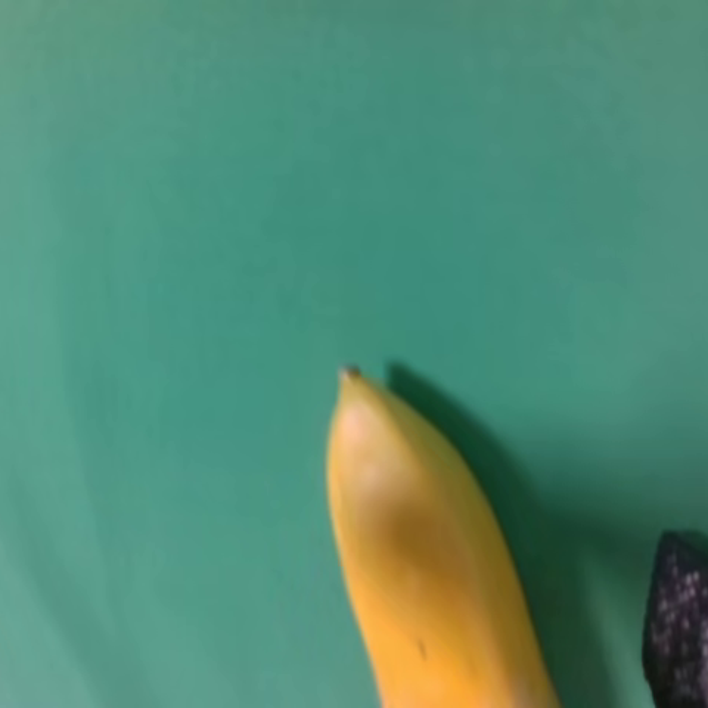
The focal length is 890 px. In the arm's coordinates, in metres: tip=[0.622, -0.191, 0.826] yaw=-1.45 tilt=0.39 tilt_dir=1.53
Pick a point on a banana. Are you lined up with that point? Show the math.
Banana: pixel (432, 583)
Where the gripper would land: (391, 437)
Offset right in the picture: about 0.010 m
Offset up in the picture: about -0.024 m
Picture right, in the arm's axes = (cos(yaw), sin(yaw)) = (cos(-1.45), sin(-1.45)) = (0.121, -0.993)
Picture up, in the arm's axes = (-sin(yaw), cos(yaw)) = (0.993, 0.121)
Move = offset right * picture right + offset up * picture up = 0.010 * (0.121, -0.993) + (-0.024) * (0.993, 0.121) = (-0.023, -0.013) m
New position = tip + move = (0.622, -0.191) + (-0.023, -0.013) = (0.599, -0.204) m
Length of the move = sqrt((-0.023)^2 + (-0.013)^2) = 0.026 m
Lined up (within 0.02 m)? 0.026 >= 0.02, so no
